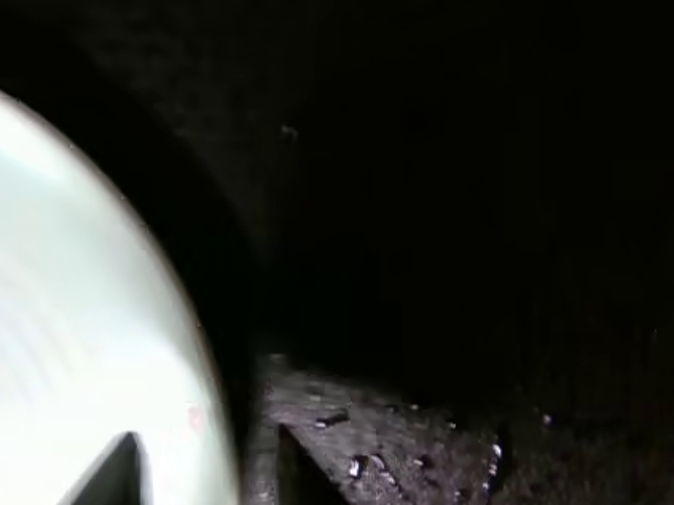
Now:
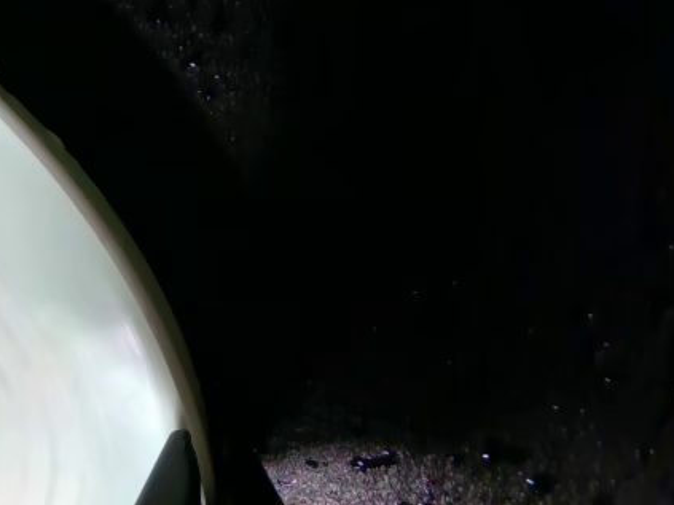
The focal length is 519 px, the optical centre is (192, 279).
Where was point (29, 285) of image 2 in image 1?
[58, 303]
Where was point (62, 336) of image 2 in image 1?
[82, 342]
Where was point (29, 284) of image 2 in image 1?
[58, 301]
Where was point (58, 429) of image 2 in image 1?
[75, 424]
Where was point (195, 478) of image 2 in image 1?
on the gripper
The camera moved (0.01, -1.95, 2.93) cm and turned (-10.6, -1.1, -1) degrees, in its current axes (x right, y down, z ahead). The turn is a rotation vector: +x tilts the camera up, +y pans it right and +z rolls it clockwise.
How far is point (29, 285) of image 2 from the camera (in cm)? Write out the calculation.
Match in image 1: (58, 303)
Lens distortion: small
Corrected for the turn = (58, 303) rotated by (10.6, 1.1, 1) degrees = (68, 204)
Parallax in y = 204 − 285 = -81 px
Pixels from centre = 204 − 279 = -75 px
Depth = (focal length × move down − pixels from centre × move ahead) / parallax = (519 × (-1.95) − (-75) × 2.93) / (-81) = (-1012.05 − (-219.75)) / (-81) = -792.3 / (-81) = 9.8 cm
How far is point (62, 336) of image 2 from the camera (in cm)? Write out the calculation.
Match in image 1: (82, 342)
Lens distortion: small
Corrected for the turn = (82, 342) rotated by (10.6, 1.1, 1) degrees = (93, 244)
Parallax in y = 244 − 336 = -92 px
Pixels from centre = 244 − 279 = -35 px
Depth = (focal length × move down − pixels from centre × move ahead) / parallax = (519 × (-1.95) − (-35) × 2.93) / (-92) = (-1012.05 − (-102.55)) / (-92) = -909.5 / (-92) = 9.9 cm
